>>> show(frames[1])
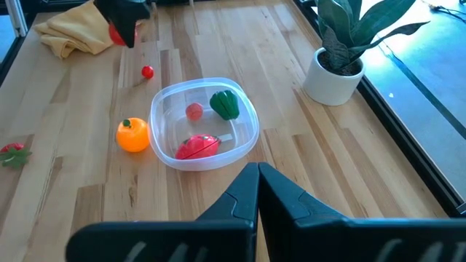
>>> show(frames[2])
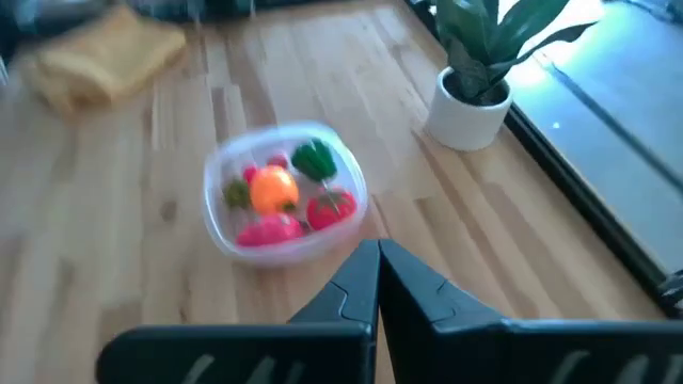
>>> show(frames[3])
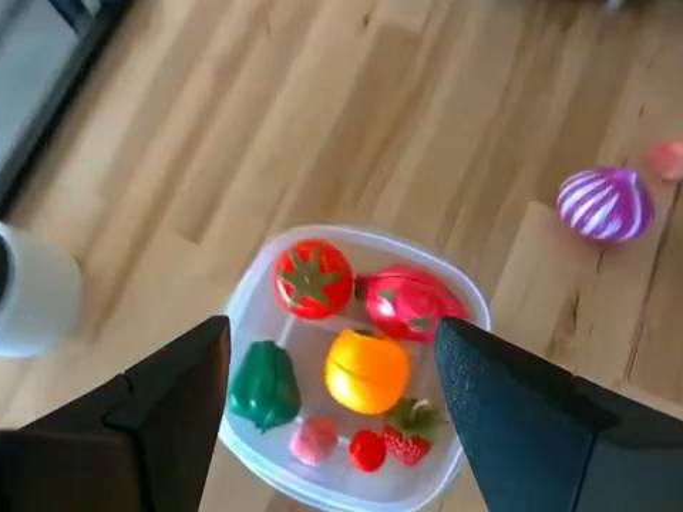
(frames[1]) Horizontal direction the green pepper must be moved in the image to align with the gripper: right.
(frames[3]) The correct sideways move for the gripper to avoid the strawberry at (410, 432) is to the left.
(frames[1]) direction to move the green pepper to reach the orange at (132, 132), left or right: left
